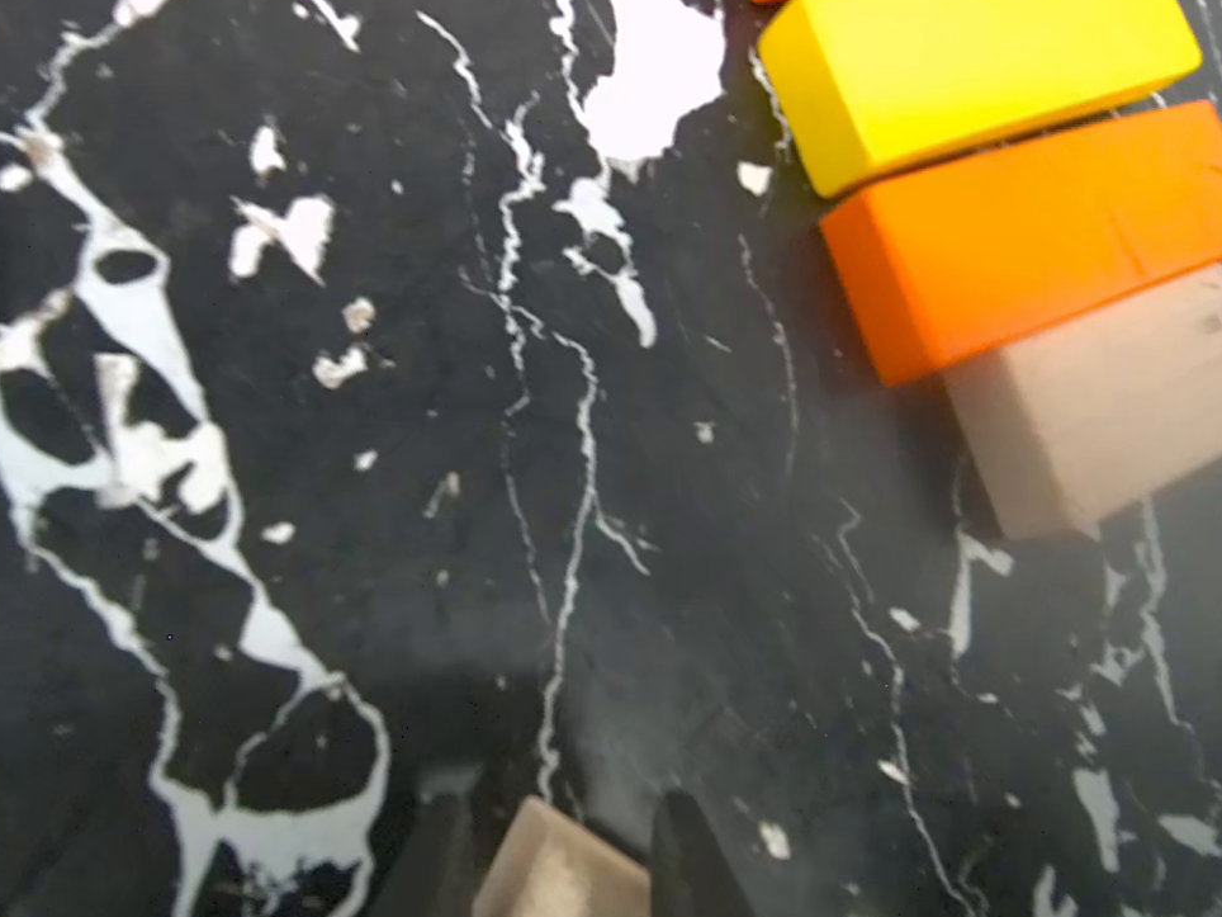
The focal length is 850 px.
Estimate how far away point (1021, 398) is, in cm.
13.4
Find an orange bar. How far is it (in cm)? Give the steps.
Location: (979, 247)
Opposite edges: (1012, 145), (1077, 313)
Size in the image = √((1077 − 1012)² + (313 − 145)²) = 180 px
Physical size ≈ 2.9 cm
Depth = focal length × physical size / size in the image = 850 × 2.9 / 180 = 13.7 cm
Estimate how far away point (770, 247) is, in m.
0.143
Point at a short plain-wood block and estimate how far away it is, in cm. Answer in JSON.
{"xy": [1106, 406], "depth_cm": 13.9}
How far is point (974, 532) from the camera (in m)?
0.142
